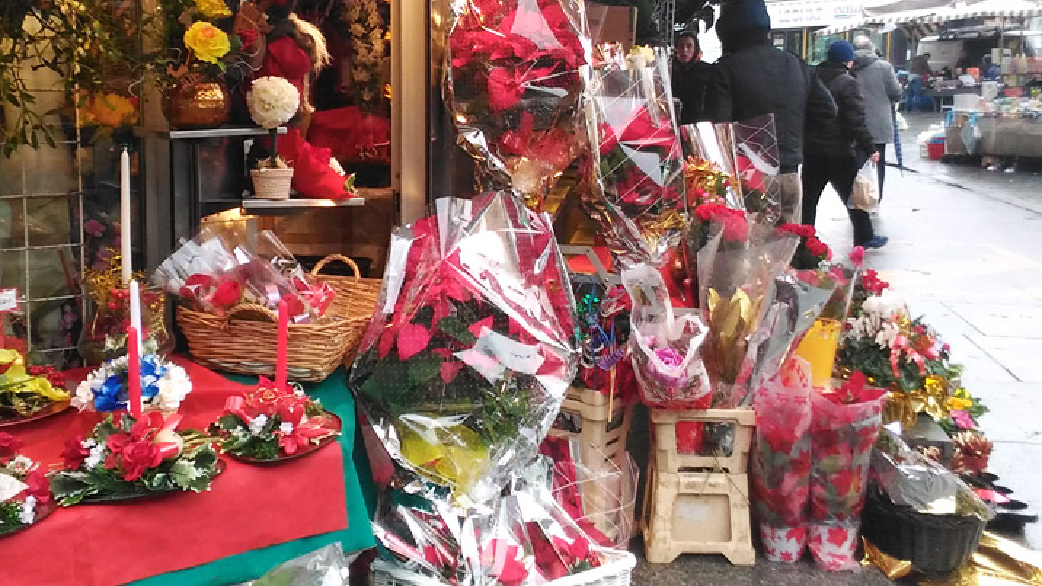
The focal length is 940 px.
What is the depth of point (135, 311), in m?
2.03
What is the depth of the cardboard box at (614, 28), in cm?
496.1
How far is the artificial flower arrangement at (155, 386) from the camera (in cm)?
216.4
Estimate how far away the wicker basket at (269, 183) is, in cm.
299.0
